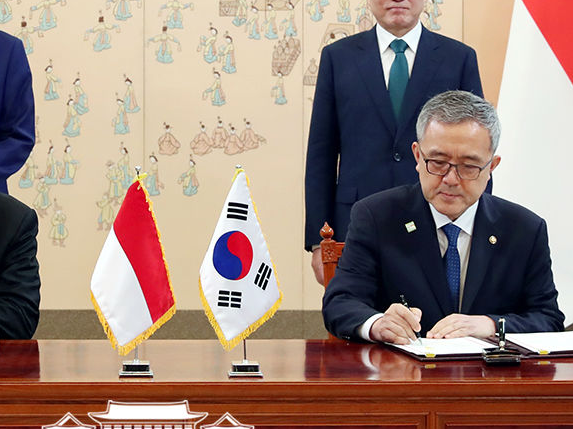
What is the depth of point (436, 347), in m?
2.730
